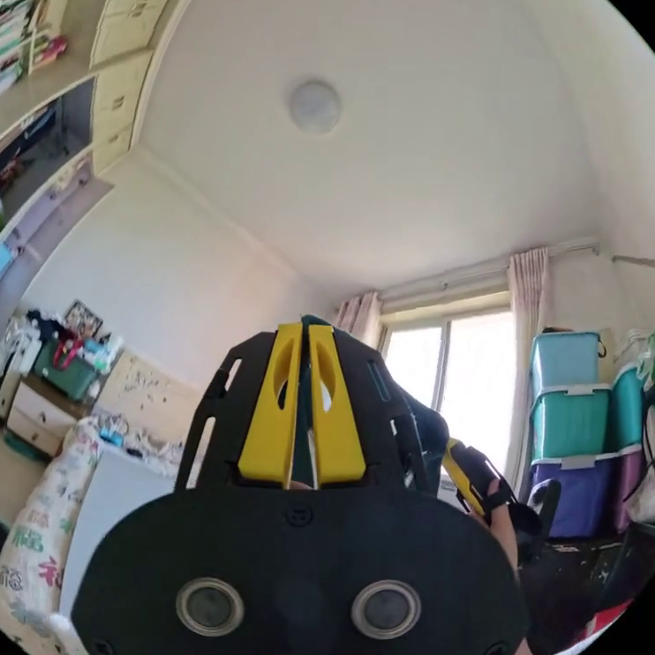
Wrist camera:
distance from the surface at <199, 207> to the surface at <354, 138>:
183 cm.
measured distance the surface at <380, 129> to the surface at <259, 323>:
220 cm.
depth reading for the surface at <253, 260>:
274 cm.
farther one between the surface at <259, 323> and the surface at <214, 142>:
The surface at <259, 323>.
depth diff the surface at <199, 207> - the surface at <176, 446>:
75 cm.
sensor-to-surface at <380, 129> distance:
133 cm.
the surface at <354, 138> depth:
143 cm.
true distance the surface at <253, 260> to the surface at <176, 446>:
210 cm.
